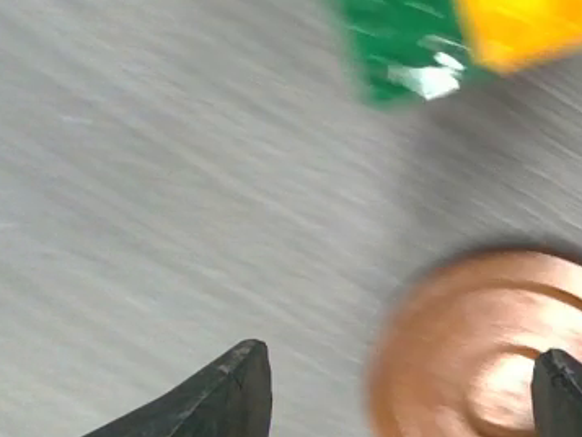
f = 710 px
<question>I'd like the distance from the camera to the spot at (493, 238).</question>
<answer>23.9 cm</answer>
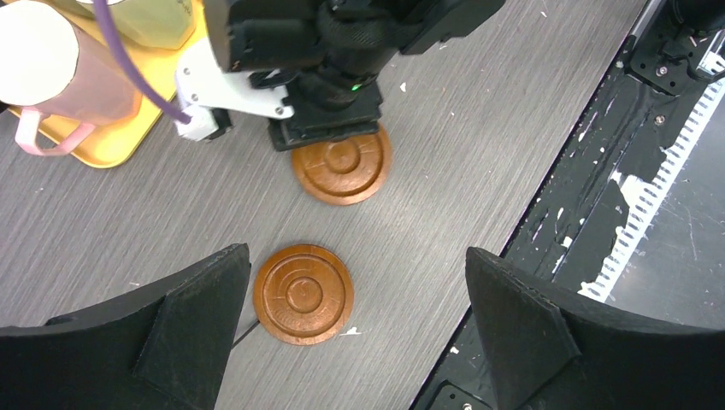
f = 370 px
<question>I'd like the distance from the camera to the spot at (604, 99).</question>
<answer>42.4 cm</answer>
